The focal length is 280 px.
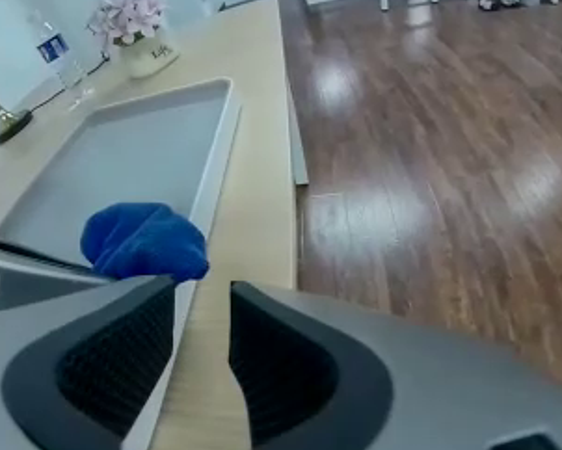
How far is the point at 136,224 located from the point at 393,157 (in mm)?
1248

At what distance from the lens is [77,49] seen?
914 mm

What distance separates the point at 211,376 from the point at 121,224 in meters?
0.11

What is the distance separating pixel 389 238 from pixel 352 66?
1277mm

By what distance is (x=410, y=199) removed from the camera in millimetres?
1102

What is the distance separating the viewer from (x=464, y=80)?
55.27 inches

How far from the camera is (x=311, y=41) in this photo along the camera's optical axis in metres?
2.03

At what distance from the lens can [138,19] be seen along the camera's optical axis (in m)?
0.35

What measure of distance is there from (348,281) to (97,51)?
1.45 metres

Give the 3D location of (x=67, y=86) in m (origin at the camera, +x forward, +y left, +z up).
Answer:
(0.443, 0.461, 0.285)

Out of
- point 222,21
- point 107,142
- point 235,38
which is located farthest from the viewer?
point 222,21

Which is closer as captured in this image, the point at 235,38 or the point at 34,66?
the point at 235,38

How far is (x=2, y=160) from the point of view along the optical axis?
0.41m

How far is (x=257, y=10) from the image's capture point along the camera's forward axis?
57.9 cm

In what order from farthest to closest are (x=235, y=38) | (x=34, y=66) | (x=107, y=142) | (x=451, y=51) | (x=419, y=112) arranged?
(x=451, y=51) → (x=419, y=112) → (x=34, y=66) → (x=235, y=38) → (x=107, y=142)

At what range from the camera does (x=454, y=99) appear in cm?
134.5

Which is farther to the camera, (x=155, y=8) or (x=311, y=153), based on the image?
(x=311, y=153)

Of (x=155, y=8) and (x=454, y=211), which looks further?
(x=454, y=211)

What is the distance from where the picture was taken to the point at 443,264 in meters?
0.95

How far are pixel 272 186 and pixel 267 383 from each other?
0.563 ft

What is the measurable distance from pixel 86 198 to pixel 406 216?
3.453 feet

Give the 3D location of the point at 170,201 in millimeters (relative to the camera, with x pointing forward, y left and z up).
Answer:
(237, 97, 18)

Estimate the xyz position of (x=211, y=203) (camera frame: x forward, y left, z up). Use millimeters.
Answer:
(229, 57, 16)
